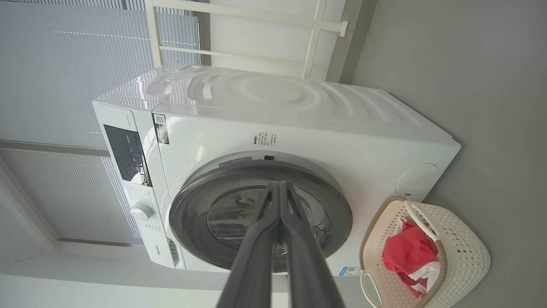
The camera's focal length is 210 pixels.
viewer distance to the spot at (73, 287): 171.4 cm
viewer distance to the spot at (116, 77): 123.2 cm
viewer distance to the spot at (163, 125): 42.0 cm
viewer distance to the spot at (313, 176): 41.5 cm
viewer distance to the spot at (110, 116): 42.6 cm
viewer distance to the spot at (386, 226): 54.0 cm
